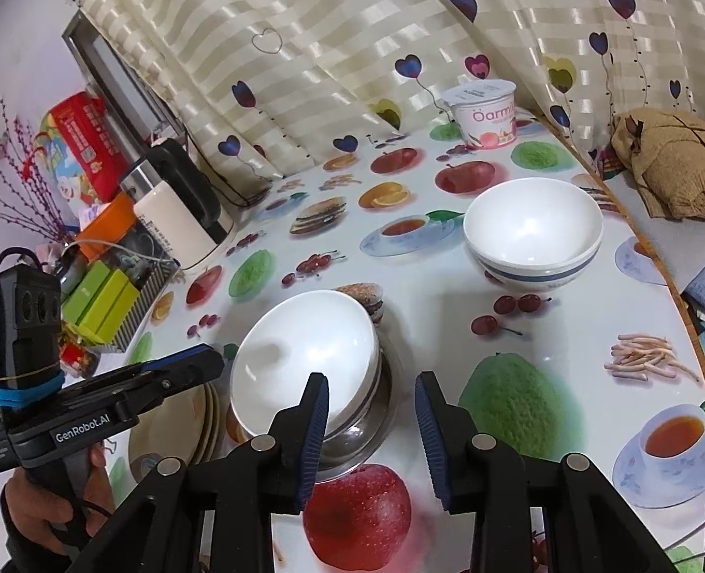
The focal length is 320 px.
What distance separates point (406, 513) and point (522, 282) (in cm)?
17.3

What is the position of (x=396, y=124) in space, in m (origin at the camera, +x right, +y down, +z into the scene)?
(0.081, -0.313, 0.556)

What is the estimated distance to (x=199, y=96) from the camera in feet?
1.66

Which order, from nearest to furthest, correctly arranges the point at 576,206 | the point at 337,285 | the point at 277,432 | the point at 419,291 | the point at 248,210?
the point at 277,432
the point at 576,206
the point at 419,291
the point at 337,285
the point at 248,210

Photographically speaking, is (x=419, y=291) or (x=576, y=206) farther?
(x=419, y=291)

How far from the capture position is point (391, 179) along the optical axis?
0.47 meters

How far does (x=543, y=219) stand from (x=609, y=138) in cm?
49.3

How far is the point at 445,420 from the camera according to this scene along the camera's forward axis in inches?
3.43

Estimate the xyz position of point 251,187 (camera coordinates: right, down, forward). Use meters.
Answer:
(-0.233, -0.226, 0.682)

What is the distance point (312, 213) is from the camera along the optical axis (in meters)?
0.49

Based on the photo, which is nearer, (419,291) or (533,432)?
(533,432)

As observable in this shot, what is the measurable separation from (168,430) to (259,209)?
1.518 feet

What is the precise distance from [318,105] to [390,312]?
17.17 inches

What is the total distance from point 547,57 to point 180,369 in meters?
0.68

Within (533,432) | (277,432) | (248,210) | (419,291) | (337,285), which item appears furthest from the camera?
(248,210)

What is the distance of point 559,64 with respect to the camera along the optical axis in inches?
14.79

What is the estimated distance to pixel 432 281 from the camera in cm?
29.2

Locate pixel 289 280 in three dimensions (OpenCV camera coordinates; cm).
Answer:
(-7.9, -0.8, 39.5)

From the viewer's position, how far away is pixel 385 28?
40.9 cm

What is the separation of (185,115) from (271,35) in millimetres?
237

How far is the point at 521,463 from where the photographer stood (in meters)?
0.06

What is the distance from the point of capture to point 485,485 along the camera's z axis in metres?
0.06
